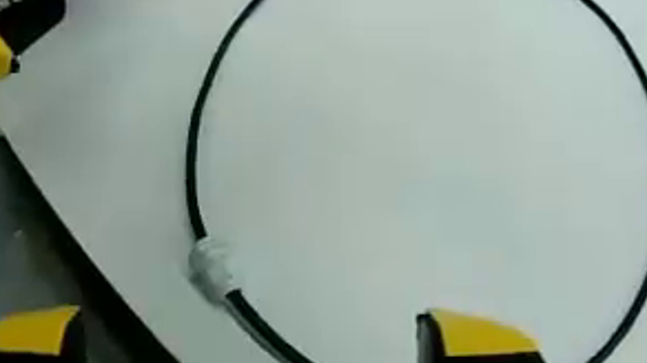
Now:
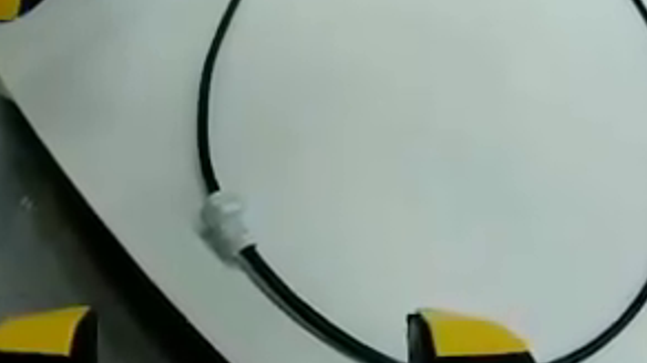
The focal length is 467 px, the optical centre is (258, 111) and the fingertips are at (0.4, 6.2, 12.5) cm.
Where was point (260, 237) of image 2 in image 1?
[247, 281]
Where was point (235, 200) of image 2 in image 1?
[222, 244]
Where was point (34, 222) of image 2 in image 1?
[28, 255]
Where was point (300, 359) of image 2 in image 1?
out of view
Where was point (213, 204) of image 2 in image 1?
[201, 250]
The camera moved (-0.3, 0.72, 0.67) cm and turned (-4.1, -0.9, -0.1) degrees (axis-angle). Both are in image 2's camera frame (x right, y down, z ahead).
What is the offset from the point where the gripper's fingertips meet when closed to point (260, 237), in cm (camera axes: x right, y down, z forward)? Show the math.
Match in image 1: (247, 281)
Lens distortion: small
Without the rotation = (247, 281) rotated by (4.1, 0.9, 0.1) degrees = (254, 244)
Parallax in y = 244 - 237 = 7 px, too small to triangulate
Estimated depth ≈ 22.9 cm
Right of the camera ≈ 0.1 cm
Down from the camera ≈ 6.4 cm
From the fingertips = (right, down, depth) - fingertips = (0.1, 6.4, 22.9) - (0.4, 6.2, 12.5) = (-0.3, 0.2, 10.4) cm
Would the fingertips close on that exact spot? no
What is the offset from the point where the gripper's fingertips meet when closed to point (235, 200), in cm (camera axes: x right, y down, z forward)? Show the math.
Match in image 1: (222, 244)
Lens distortion: small
Without the rotation = (222, 244) rotated by (4.1, 0.9, 0.1) degrees = (230, 208)
Parallax in y = 208 - 200 = 8 px, too small to triangulate
Estimated depth ≈ 23.0 cm
Right of the camera = (x - centre x) * depth / focal length = (235 - 258) * 23.0 / 467 = -1.1 cm
Down from the camera = (y - centre y) * depth / focal length = (200 - 111) * 23.0 / 467 = 4.4 cm
From the fingertips = (right, down, depth) - fingertips = (-1.1, 4.4, 23.0) - (0.4, 6.2, 12.5) = (-1.5, -1.8, 10.5) cm
Would the fingertips close on that exact spot? no
